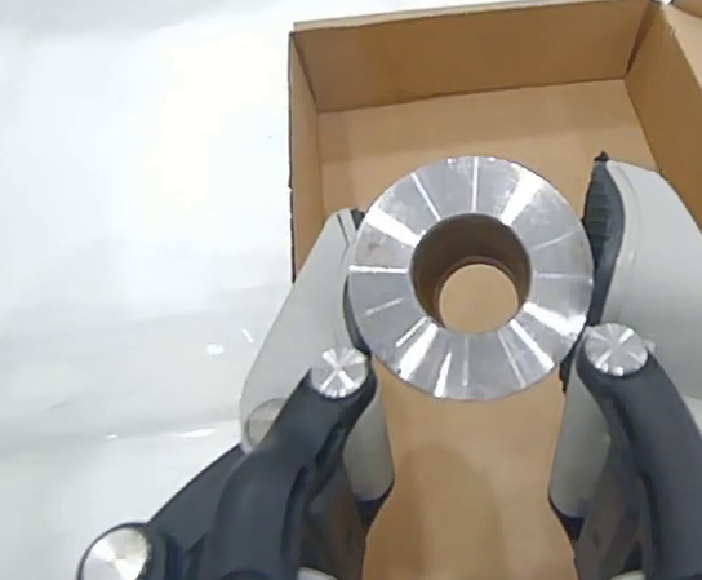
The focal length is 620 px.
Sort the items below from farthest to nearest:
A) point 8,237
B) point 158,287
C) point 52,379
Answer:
point 8,237
point 158,287
point 52,379

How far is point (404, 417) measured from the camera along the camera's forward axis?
0.310 meters

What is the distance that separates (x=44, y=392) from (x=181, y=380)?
57 mm

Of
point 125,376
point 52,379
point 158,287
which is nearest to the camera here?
point 52,379

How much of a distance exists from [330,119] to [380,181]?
0.189ft

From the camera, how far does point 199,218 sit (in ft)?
1.249

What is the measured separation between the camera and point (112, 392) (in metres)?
0.307

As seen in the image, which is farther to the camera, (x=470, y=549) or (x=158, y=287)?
(x=158, y=287)

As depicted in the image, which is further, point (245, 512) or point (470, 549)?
point (470, 549)

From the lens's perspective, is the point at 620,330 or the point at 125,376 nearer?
the point at 620,330

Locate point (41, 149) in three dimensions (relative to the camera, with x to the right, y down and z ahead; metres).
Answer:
(-0.189, -0.088, 0.420)

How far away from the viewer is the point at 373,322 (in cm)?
10.8

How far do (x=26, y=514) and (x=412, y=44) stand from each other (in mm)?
300

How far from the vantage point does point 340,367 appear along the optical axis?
0.096 meters

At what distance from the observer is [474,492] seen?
11.41 inches

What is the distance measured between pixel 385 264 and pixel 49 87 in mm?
410

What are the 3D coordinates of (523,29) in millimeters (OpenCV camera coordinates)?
(96, -152, 337)

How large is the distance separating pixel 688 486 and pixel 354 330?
0.194 feet

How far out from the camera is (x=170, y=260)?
14.66 inches

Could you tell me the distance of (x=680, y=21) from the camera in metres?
0.310

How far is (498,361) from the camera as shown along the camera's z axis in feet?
0.340

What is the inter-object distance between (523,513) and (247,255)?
199 mm

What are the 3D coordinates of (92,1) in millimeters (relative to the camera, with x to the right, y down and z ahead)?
(-187, -208, 472)
